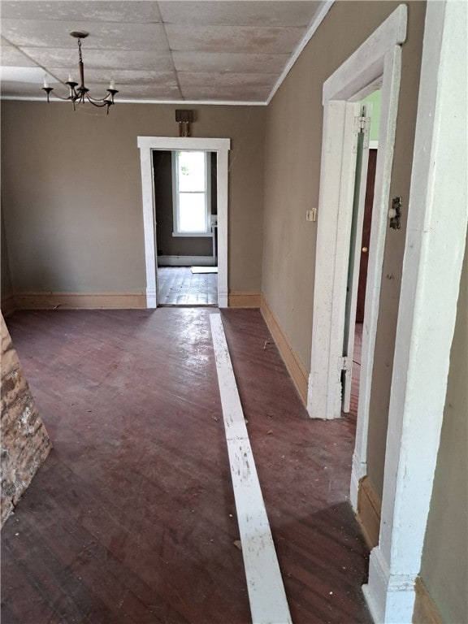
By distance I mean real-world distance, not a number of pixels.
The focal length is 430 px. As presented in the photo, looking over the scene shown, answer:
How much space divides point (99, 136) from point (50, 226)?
1399 millimetres

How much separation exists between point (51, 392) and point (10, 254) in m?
3.24

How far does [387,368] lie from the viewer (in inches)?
72.0

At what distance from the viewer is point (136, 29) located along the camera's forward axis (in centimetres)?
315

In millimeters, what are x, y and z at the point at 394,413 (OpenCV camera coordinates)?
(583, 370, 1545)

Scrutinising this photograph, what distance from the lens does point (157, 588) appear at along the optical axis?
1.79 m

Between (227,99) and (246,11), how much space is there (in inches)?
111

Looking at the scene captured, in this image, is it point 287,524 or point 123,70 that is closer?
point 287,524

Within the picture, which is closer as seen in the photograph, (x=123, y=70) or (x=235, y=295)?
(x=123, y=70)

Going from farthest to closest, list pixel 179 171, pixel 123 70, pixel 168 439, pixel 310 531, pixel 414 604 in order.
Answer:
pixel 179 171 → pixel 123 70 → pixel 168 439 → pixel 310 531 → pixel 414 604

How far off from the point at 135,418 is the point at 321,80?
2715mm

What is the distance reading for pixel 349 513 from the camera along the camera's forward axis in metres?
2.22

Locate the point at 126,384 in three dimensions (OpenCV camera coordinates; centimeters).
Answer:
(-94, 64, 373)

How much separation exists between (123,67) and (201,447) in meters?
3.62

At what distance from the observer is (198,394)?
11.7 feet

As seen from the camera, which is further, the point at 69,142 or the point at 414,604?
the point at 69,142

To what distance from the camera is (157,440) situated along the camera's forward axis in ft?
9.45

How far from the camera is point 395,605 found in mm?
1602

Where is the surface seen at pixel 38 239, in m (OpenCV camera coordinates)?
(-2.73, -1.02, 5.94)

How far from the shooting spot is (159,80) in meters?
4.63

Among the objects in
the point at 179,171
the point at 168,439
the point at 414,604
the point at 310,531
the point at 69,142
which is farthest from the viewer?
the point at 179,171

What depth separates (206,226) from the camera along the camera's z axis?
9.97 m

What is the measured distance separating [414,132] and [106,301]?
17.4ft
